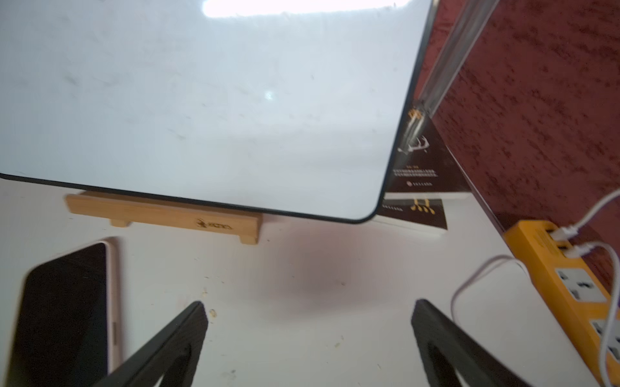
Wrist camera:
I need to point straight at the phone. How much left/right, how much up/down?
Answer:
Left 0.215m; down 0.118m.
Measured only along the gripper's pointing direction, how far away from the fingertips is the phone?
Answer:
Roughly 0.049m.
